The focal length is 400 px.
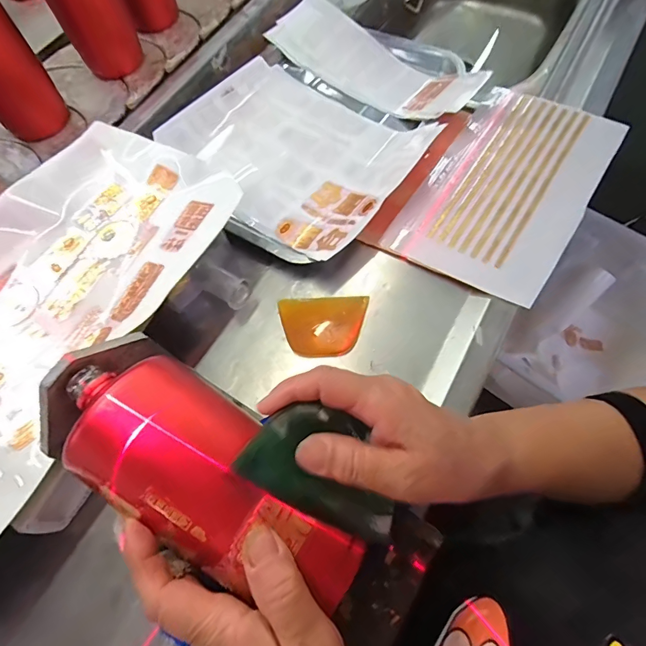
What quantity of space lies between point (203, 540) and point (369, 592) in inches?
5.34

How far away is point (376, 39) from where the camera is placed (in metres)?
0.532

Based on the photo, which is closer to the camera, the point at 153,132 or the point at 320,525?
the point at 320,525

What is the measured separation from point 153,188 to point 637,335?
1124 mm

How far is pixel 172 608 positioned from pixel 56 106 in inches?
22.41

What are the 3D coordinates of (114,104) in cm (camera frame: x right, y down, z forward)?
(-27.0, -28.4, 51.5)

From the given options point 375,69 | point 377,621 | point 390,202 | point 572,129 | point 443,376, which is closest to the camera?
point 377,621

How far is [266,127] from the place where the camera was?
0.495 meters

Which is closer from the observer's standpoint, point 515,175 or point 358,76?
point 515,175

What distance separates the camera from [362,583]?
27.6cm

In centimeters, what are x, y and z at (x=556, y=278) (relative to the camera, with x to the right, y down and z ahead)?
(59.1, -11.3, 100.7)

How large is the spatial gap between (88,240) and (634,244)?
1036mm

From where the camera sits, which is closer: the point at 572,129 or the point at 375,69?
the point at 572,129

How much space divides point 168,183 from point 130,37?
0.279 m

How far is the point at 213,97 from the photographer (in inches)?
19.82

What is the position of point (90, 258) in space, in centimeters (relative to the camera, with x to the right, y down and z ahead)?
(-22.2, -6.2, 37.9)

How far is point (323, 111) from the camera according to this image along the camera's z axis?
50.5cm

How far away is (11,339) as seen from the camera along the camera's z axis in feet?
1.132

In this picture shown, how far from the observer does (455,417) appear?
21.9cm

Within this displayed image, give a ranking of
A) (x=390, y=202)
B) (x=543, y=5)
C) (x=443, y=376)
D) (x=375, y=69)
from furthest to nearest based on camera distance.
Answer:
(x=543, y=5) → (x=375, y=69) → (x=390, y=202) → (x=443, y=376)

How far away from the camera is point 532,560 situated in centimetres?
24.2

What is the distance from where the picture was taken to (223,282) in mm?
372

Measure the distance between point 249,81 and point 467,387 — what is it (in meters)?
0.473
